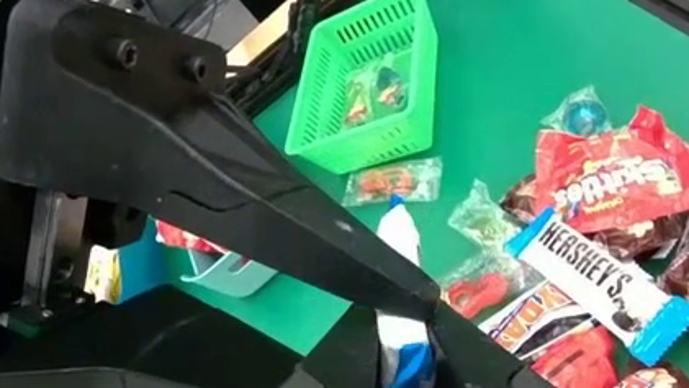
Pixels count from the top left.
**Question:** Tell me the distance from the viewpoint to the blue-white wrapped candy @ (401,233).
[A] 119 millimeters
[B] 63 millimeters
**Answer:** [A]

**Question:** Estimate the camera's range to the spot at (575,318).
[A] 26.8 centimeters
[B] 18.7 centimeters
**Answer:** [A]

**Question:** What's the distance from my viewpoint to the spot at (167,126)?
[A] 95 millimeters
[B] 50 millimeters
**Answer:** [A]

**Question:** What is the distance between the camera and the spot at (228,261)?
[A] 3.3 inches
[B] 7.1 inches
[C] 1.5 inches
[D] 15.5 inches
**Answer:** [D]

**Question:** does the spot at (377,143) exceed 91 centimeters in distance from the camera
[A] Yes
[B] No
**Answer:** [B]

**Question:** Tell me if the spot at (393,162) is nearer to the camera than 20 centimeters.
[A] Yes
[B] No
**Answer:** [B]

